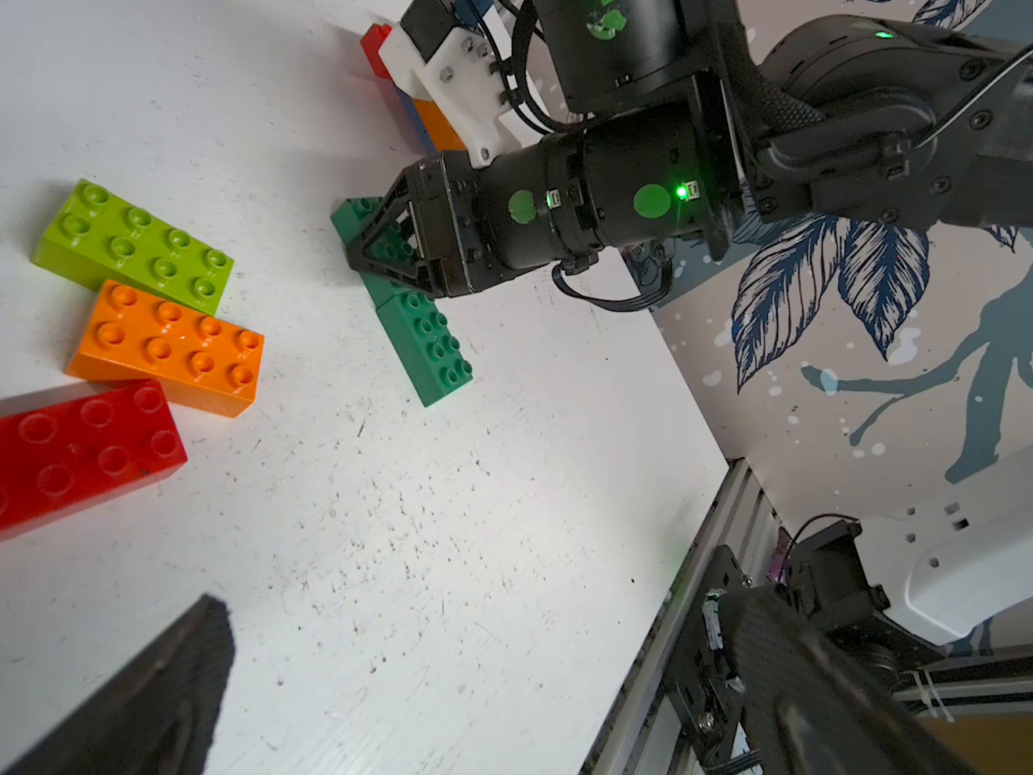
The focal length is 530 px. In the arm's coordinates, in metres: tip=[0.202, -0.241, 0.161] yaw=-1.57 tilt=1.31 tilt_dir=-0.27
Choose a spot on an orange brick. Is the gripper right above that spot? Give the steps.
Orange brick: at (150, 338)
Spot straight below the gripper: (164, 711)
Gap right in the picture ≈ -0.055 m
Gap up in the picture ≈ 0.106 m
Picture right, in the arm's axes = (cos(yaw), sin(yaw)) = (cos(-1.57), sin(-1.57)) = (0.001, -1.000)
Picture up, in the arm's axes = (-sin(yaw), cos(yaw)) = (1.000, 0.001)
Move = gap right * picture right + gap up * picture up = -0.055 * (0.001, -1.000) + 0.106 * (1.000, 0.001) = (0.106, 0.055) m
New position = tip + move = (0.202, -0.241) + (0.106, 0.055) = (0.308, -0.186) m
Length of the move = sqrt(0.106^2 + 0.055^2) = 0.119 m
Lined up (within 0.02 m)? 0.119 >= 0.02, so no
